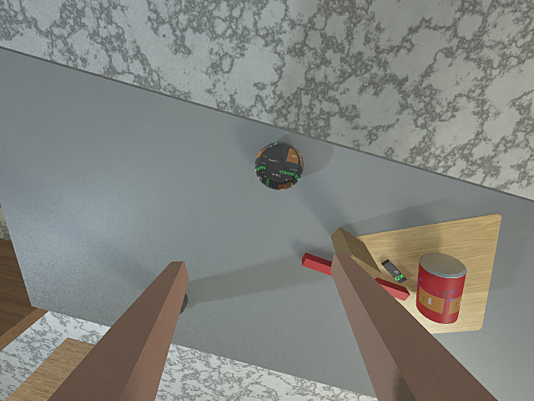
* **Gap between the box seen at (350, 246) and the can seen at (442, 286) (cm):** 10.0
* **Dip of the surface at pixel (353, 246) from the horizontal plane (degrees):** 90
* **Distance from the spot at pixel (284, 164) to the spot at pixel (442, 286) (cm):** 34.7
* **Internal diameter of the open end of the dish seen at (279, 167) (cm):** 7.7
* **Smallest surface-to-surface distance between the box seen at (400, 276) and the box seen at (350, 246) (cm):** 6.2
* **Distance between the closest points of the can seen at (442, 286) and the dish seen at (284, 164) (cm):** 28.3
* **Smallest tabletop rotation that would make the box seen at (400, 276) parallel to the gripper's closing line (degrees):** 46
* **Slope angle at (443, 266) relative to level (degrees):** 90
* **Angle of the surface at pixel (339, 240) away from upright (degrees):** 0
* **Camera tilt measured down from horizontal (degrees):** 66
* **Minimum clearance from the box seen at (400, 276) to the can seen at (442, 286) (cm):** 1.7
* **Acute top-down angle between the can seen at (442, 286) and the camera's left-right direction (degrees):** 78
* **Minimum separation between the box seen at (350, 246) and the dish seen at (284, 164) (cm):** 13.0
